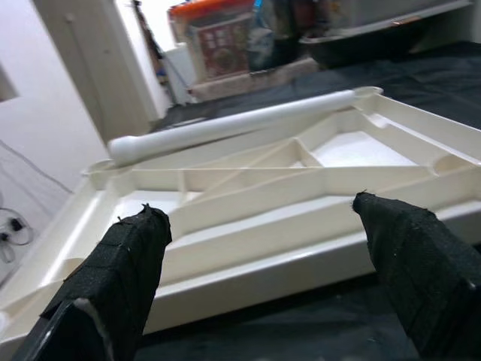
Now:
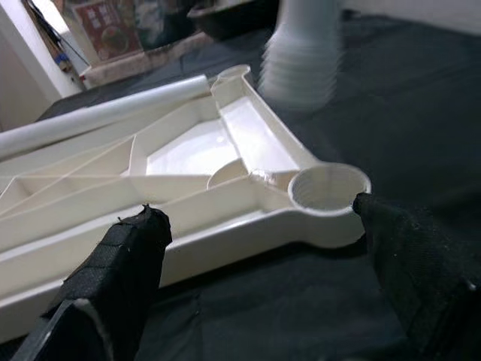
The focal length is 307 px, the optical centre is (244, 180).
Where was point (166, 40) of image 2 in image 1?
[270, 64]
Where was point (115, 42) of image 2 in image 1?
[224, 62]
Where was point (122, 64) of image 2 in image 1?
[228, 82]
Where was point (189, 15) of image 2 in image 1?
[301, 42]
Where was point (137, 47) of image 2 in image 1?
[243, 68]
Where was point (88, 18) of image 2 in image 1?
[205, 39]
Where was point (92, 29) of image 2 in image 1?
[206, 49]
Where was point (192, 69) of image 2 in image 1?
[305, 92]
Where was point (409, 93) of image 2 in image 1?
out of view
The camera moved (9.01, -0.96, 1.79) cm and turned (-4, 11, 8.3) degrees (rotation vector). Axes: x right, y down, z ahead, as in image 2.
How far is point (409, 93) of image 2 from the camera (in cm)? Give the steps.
In image 1: out of view, so can't triangulate
Depth: about 32.0 cm
